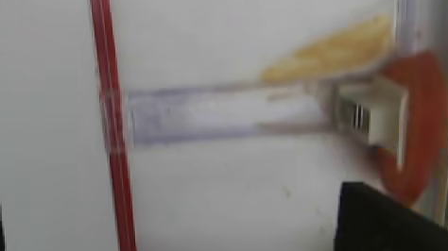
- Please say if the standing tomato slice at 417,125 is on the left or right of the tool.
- right
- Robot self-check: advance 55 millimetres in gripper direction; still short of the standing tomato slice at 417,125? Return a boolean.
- true
